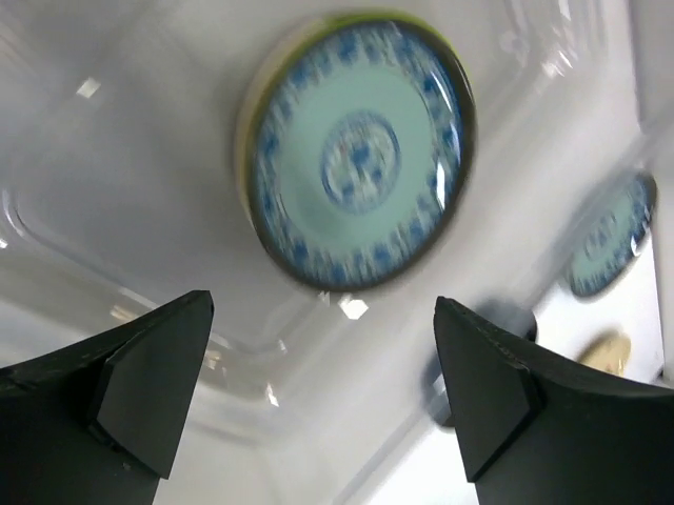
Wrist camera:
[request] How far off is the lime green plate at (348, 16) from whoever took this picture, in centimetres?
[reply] 19.4 centimetres.
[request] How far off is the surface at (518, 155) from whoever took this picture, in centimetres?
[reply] 34.1 centimetres.
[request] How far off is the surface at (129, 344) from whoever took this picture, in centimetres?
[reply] 9.3 centimetres.
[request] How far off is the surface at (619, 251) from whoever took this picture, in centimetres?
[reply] 49.6 centimetres.
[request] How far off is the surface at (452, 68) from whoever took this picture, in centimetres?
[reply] 22.8 centimetres.
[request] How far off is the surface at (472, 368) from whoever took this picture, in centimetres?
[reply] 10.5 centimetres.
